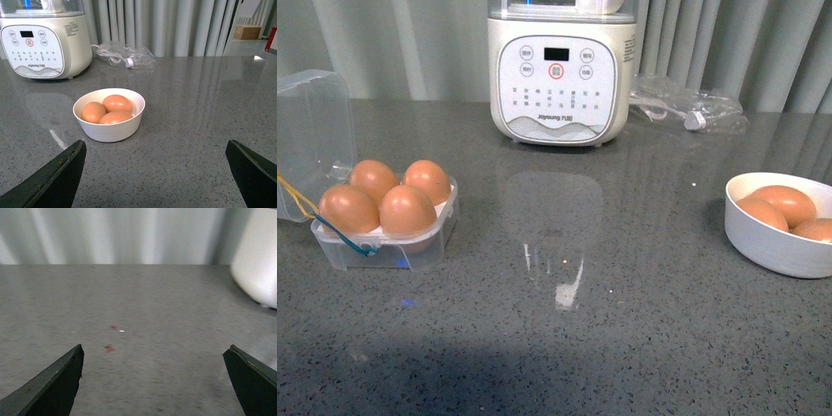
Input: Report the distance the white bowl located at <108, 129> lies ahead of the fingertips along the gripper's heading. No need to be exact.
Output: 12 centimetres more.
Input: The white bowl located at <108, 129>, left of the hand or right of it?
Output: Left, no doubt.
